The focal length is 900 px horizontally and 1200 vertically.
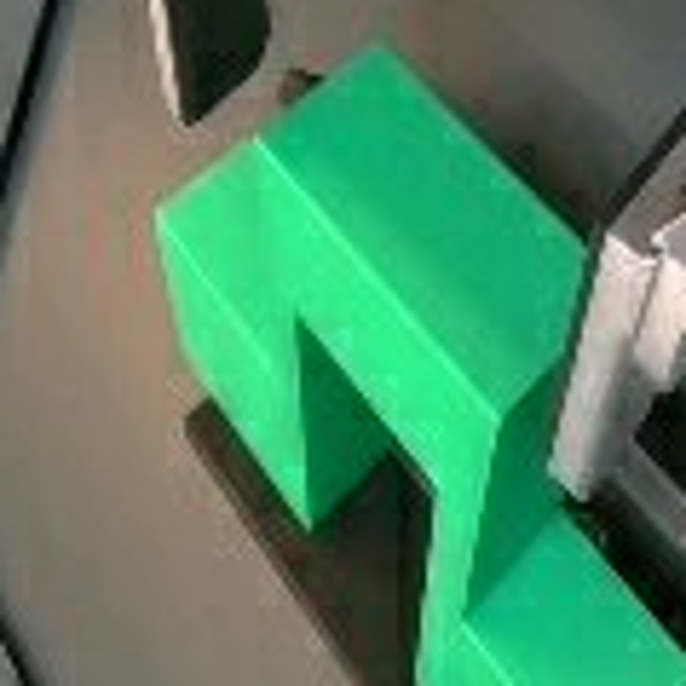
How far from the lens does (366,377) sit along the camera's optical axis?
166 mm

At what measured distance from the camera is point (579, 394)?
12.0 cm

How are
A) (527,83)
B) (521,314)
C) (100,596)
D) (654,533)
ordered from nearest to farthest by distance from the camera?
(521,314), (654,533), (527,83), (100,596)

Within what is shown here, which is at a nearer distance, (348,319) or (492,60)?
(348,319)

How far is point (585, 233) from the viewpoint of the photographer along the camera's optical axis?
224 millimetres

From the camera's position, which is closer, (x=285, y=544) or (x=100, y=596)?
(x=285, y=544)

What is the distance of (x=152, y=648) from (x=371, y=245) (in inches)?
8.23

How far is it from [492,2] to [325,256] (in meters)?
0.105

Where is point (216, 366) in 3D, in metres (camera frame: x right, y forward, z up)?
(-0.034, 0.240, -0.005)

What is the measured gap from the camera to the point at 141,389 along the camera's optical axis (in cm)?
32.1

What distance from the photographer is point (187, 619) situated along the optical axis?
0.310 meters

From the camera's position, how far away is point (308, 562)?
0.767 ft

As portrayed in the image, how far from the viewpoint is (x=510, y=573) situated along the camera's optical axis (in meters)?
0.183

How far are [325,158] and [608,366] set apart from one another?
0.065 meters

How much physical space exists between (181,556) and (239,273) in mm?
118

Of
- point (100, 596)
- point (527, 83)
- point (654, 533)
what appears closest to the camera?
point (654, 533)

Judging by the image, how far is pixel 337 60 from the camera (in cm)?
26.8

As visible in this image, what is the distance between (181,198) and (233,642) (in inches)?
4.81

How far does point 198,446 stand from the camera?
254 mm

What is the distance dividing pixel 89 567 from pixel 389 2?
0.638ft

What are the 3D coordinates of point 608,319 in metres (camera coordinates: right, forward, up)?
(0.032, 0.109, 0.002)

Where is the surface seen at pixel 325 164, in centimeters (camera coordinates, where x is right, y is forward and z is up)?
(-0.3, 15.9, 2.3)

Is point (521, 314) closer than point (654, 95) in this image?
Yes
